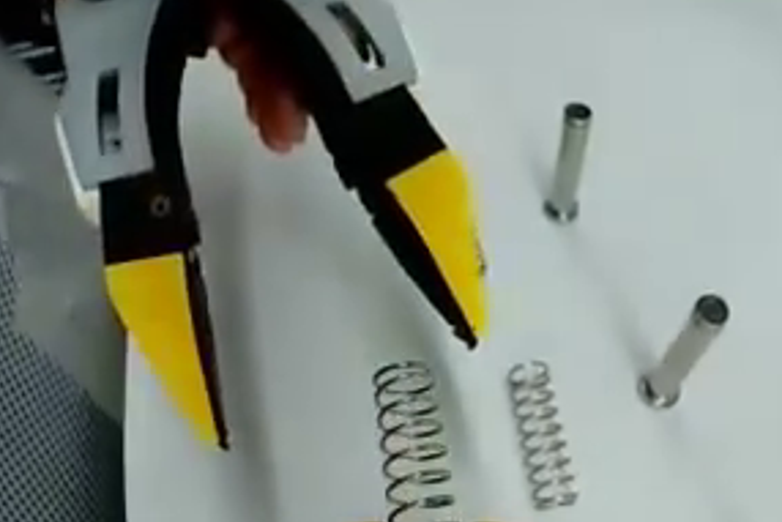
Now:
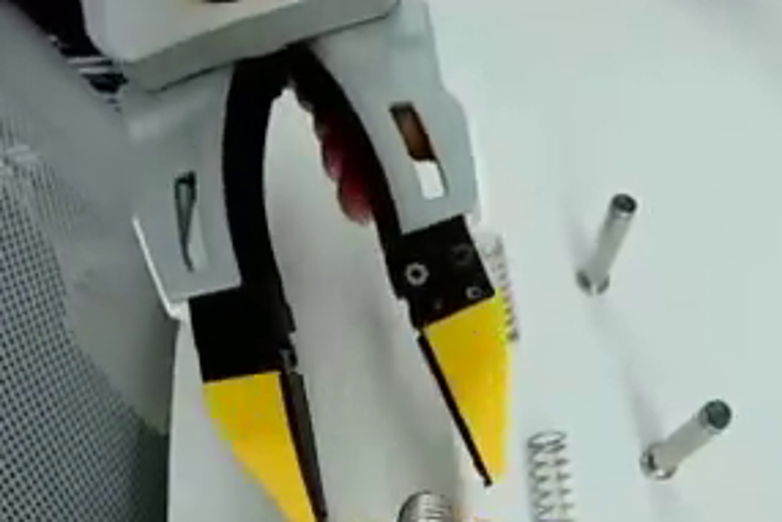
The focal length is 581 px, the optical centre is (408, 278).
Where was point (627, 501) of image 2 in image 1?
[627, 433]
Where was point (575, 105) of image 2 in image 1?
[526, 50]
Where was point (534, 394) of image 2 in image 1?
[510, 326]
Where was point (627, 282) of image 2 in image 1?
[598, 212]
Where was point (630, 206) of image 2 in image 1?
[584, 113]
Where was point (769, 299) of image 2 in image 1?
[752, 213]
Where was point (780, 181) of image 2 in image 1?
[747, 102]
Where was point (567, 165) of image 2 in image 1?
[522, 105]
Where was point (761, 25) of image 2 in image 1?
out of view
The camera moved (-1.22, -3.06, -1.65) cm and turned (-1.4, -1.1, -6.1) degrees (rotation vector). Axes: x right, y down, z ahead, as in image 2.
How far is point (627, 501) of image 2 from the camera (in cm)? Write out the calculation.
Same point in image 1: (627, 433)
Lens distortion: too large to triangulate
Depth ≈ 21.2 cm
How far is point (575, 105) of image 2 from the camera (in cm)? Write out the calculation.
Same point in image 1: (526, 50)
Lens distortion: too large to triangulate
Depth ≈ 35.1 cm
